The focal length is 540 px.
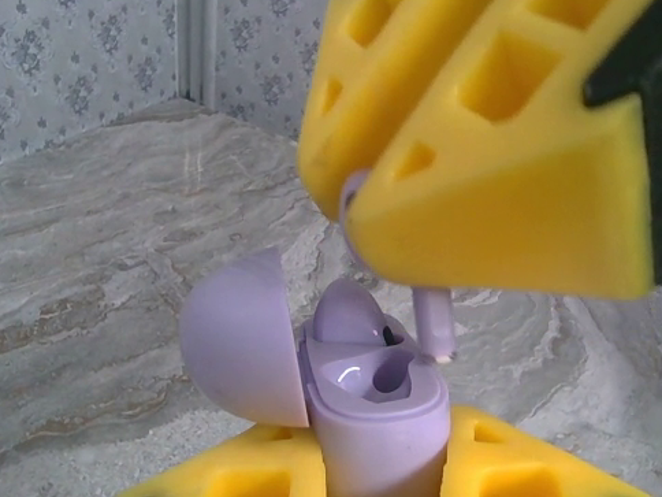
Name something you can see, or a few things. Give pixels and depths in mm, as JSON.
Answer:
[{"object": "upright lilac charging case", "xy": [378, 440], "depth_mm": 71}]

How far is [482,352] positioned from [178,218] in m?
0.333

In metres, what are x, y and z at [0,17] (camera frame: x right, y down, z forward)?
(-0.334, -0.235, 0.564)

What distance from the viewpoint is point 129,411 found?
38.3cm

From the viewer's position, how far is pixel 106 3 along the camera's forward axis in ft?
2.195

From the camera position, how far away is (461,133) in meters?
0.062

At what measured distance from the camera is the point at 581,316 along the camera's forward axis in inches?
21.10

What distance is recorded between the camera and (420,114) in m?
0.068

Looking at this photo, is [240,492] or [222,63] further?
[222,63]

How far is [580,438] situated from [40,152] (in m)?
0.626

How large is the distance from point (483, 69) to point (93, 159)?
64.8cm

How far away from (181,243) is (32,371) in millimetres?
182

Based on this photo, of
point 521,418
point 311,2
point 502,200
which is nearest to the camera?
point 502,200

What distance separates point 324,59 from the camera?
0.288 feet

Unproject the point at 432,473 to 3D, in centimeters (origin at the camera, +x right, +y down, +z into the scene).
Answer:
(1.4, 3.1, 7.3)

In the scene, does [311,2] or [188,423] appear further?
[311,2]

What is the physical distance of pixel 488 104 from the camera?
0.068 m

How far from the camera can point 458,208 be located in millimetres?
63
